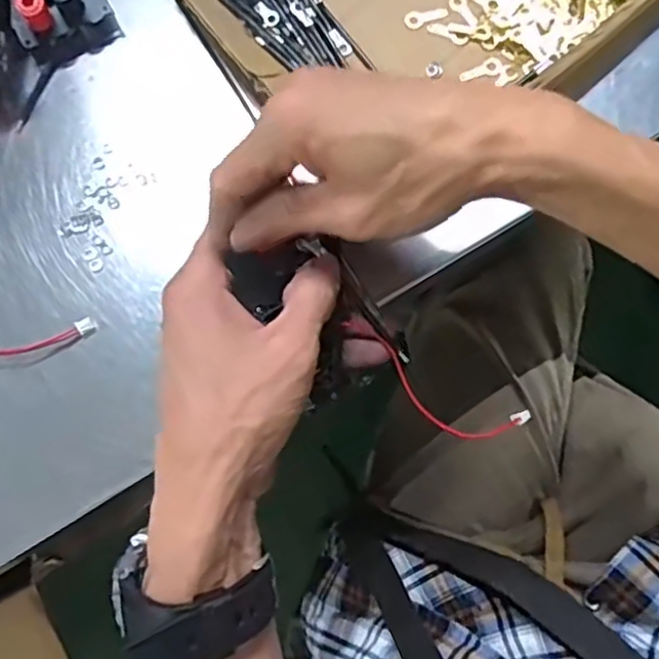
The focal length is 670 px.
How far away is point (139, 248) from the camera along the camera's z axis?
1.194 ft

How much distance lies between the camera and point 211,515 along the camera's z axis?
0.881 ft

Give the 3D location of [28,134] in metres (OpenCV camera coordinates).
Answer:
(-0.171, -0.110, 0.372)

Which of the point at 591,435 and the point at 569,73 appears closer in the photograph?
the point at 569,73

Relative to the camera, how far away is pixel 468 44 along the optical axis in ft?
1.24

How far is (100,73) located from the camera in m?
0.38

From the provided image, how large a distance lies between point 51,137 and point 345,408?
292mm

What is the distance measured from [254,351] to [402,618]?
0.25 m

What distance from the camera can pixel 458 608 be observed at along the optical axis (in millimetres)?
451

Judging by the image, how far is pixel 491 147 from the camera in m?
0.25

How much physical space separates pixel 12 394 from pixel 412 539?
0.28 metres

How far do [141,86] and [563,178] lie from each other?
0.25 meters

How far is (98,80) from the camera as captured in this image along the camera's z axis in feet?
1.25

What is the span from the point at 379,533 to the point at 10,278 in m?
0.30

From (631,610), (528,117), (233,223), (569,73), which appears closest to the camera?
(528,117)

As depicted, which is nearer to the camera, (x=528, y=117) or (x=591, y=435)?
(x=528, y=117)

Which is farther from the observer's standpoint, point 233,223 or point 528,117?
point 233,223

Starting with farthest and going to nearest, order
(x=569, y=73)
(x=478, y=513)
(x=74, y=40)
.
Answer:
(x=478, y=513) > (x=74, y=40) > (x=569, y=73)

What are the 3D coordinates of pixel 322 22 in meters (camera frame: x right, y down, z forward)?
(-0.004, -0.179, 0.379)

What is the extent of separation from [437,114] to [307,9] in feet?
0.57

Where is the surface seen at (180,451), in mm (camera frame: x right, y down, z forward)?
(-61, 49, 276)

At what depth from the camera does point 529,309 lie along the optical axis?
506 millimetres

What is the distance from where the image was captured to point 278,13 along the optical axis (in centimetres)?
37.8
